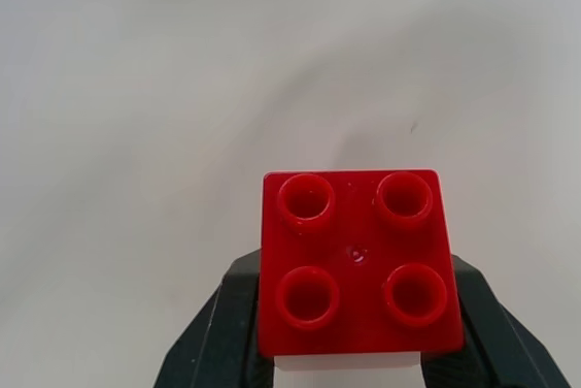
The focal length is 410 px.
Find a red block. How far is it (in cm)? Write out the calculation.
Pixel: (357, 279)
Edge pixels: (260, 265), (451, 260)
Span in the image = √((451 - 260)² + (265 - 260)²) = 191 px
True span ≈ 3.3 cm
Distance from the camera = focal length · true span / span in the image = 410 · 3.3 / 191 = 7.1 cm
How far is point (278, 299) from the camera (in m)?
0.064
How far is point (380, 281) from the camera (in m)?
0.068
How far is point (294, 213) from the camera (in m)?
0.073
